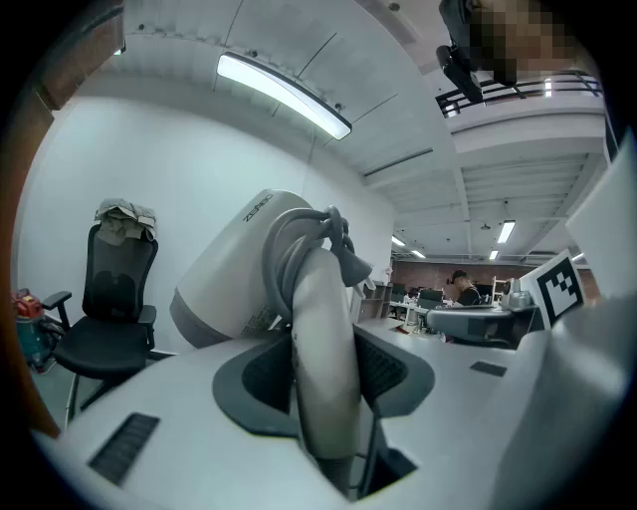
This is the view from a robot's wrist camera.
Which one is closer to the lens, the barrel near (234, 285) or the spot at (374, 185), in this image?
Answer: the barrel near (234, 285)
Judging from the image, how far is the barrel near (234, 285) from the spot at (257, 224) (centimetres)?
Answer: about 4.3 centimetres
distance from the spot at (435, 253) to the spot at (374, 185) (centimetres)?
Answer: about 434.5 centimetres
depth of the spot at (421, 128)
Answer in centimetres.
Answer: about 102.4 centimetres
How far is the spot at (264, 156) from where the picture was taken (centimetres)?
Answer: about 122.4 centimetres
